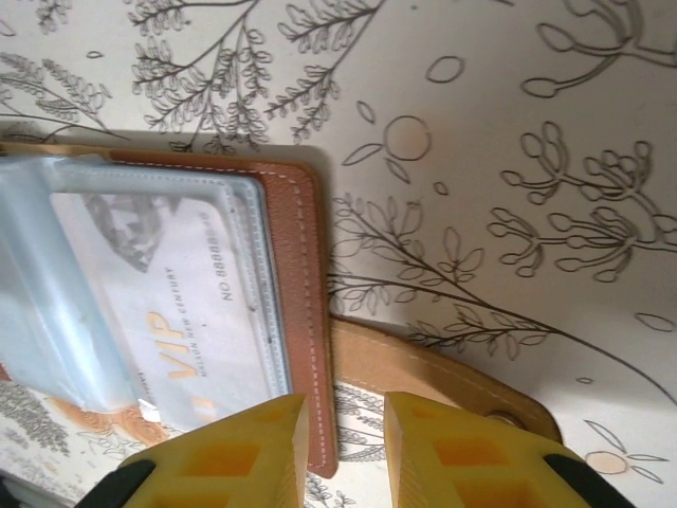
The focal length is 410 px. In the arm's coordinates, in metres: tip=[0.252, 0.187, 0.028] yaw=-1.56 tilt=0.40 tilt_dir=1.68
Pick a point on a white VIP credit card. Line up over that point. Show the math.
White VIP credit card: at (167, 264)
Going straight down, the gripper lands at: (372, 360)
Gap right in the picture ≈ -0.052 m
Gap up in the picture ≈ 0.024 m
Picture right, in the arm's axes = (cos(yaw), sin(yaw)) = (cos(-1.56), sin(-1.56)) = (0.011, -1.000)
Picture up, in the arm's axes = (-sin(yaw), cos(yaw)) = (1.000, 0.011)
Move = gap right × picture right + gap up × picture up = -0.052 × (0.011, -1.000) + 0.024 × (1.000, 0.011) = (0.023, 0.052) m
Goal = tip + move = (0.252, 0.187) + (0.023, 0.052) = (0.275, 0.239) m
Length of the move = √(0.023² + 0.052²) = 0.057 m
Lined up before moving (within 0.02 m)? 0.057 ≥ 0.02, so no
